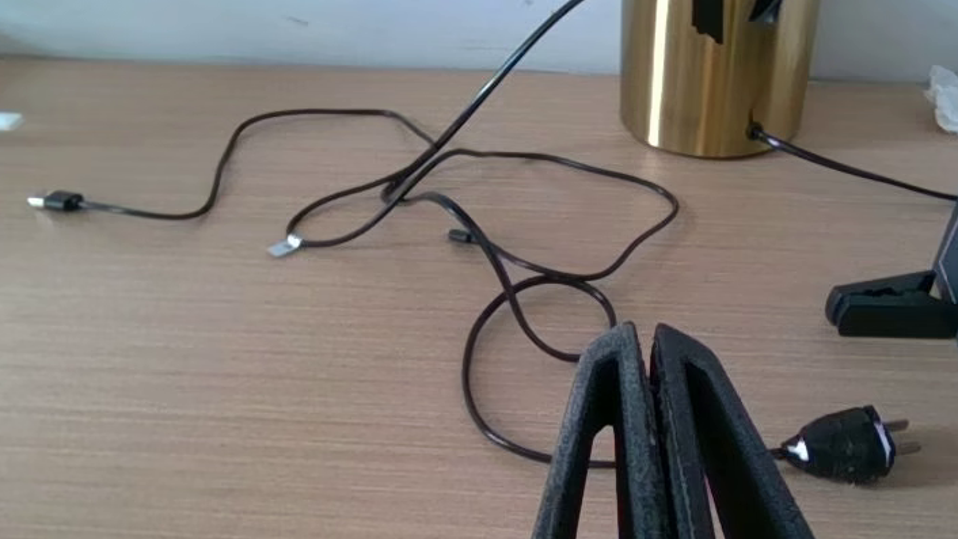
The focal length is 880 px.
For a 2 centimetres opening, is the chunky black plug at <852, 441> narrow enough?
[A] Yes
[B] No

B

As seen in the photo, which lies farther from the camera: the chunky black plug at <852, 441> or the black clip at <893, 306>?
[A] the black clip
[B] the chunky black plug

A

